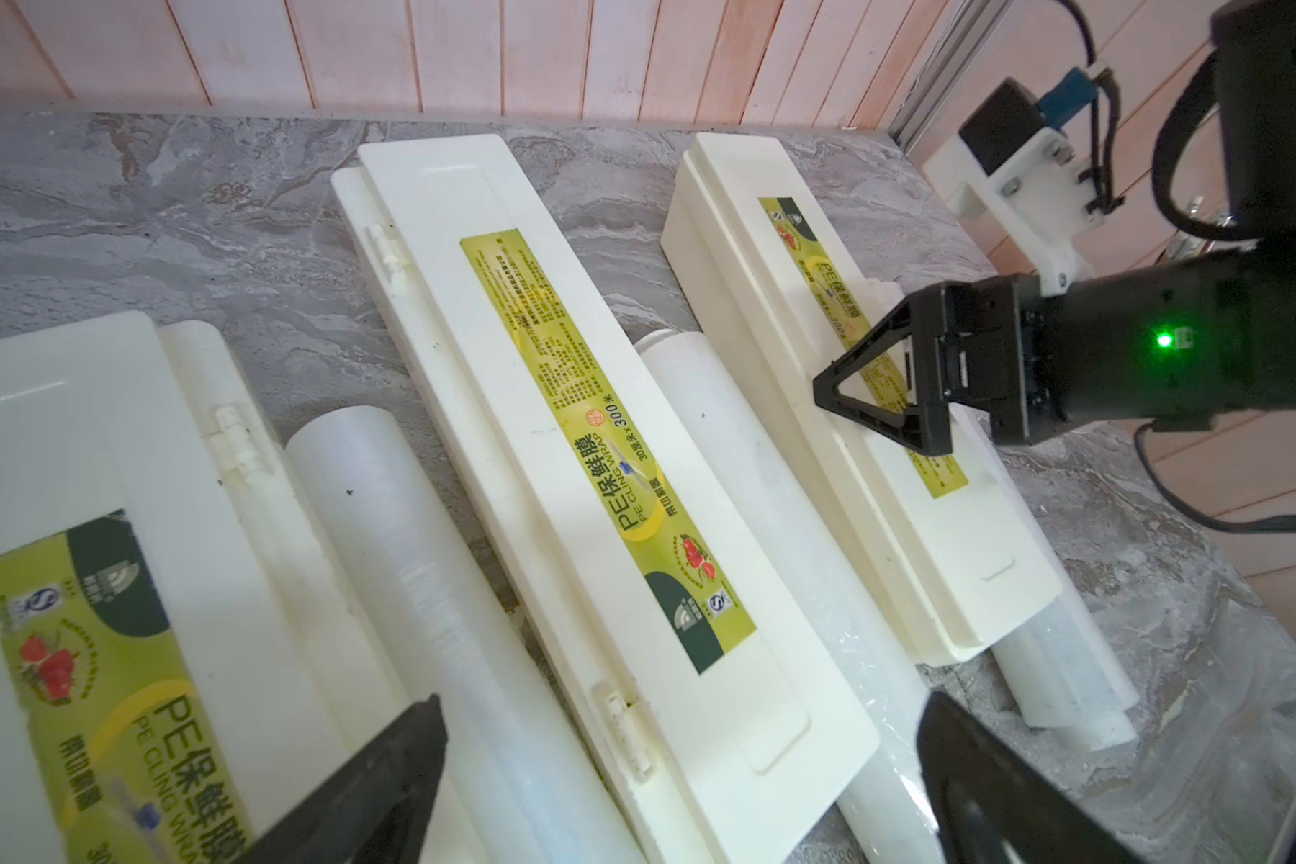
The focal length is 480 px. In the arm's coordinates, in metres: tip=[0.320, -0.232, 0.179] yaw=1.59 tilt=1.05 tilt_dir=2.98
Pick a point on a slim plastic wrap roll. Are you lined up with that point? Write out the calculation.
Slim plastic wrap roll: at (520, 772)
Where the gripper would land, going straight down: (604, 734)
Error right in the image ~ -0.025 m
Error up in the image ~ -0.011 m
Image right, in the arm's axes = (cos(yaw), sin(yaw)) = (cos(1.59), sin(1.59)) = (-0.019, 1.000)
Image up, in the arm's axes = (-sin(yaw), cos(yaw)) = (-1.000, -0.019)
Move = error right * image right + error up * image up = -0.025 * (-0.019, 1.000) + (-0.011) * (-1.000, -0.019) = (0.011, -0.025) m
Target = tip + move = (0.320, -0.232) + (0.011, -0.025) = (0.331, -0.257) m
Distance to move = sqrt(0.011**2 + (-0.025)**2) = 0.027 m
Lined up (within 0.02 m)? 0.027 >= 0.02, so no
